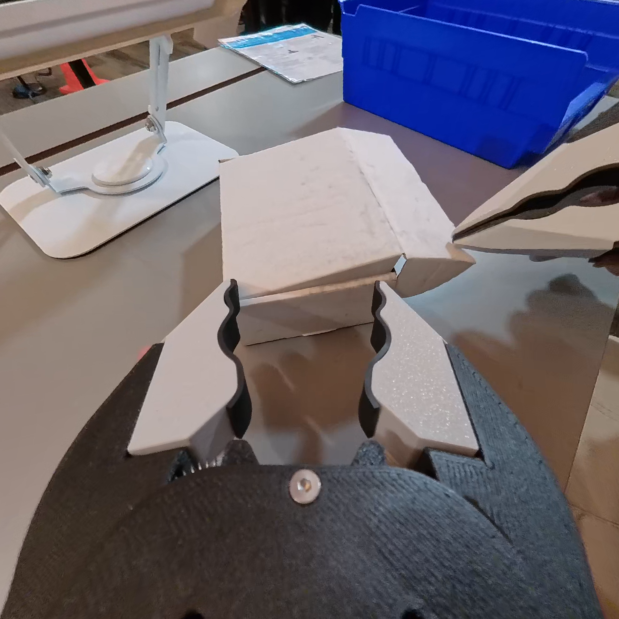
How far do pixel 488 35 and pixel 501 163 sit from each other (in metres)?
0.120

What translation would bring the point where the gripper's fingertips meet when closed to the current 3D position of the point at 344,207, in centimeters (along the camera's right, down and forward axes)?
(2.2, -5.1, 1.4)

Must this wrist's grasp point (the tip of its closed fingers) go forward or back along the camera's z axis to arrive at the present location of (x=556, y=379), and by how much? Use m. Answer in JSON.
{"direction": "forward", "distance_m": 0.022}

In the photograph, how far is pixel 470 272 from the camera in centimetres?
22.3

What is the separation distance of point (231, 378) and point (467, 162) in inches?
14.67

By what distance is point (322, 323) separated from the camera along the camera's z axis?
0.181 metres

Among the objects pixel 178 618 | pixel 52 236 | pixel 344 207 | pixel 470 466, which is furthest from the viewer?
pixel 52 236

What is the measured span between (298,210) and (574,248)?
148 mm

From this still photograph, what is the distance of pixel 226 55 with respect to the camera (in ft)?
1.686

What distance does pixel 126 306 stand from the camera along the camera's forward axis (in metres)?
0.208

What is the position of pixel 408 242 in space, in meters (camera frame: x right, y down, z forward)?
(0.057, -0.038, 0.149)

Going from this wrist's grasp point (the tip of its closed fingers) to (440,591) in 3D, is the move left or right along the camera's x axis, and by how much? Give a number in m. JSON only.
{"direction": "right", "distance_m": 0.019}

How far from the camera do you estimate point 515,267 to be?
226 mm

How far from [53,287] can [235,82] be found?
44.6 centimetres

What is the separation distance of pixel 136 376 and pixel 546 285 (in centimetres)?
28.6

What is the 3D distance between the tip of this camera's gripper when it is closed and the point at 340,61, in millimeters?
572

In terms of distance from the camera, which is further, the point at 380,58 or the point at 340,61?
the point at 340,61

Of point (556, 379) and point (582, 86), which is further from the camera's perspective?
point (582, 86)

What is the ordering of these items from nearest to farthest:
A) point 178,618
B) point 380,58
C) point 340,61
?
point 178,618 → point 380,58 → point 340,61

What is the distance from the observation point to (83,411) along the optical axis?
0.545 ft

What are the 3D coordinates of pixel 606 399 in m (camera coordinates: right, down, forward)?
(0.267, 0.081, 0.234)

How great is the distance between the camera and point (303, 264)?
0.492 feet

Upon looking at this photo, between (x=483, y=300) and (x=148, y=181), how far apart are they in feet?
1.151

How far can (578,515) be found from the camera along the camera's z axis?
0.199 m

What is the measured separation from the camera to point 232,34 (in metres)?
2.016

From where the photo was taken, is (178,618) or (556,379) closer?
(178,618)

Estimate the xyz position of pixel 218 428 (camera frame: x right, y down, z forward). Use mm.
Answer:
(-23, 30, 65)
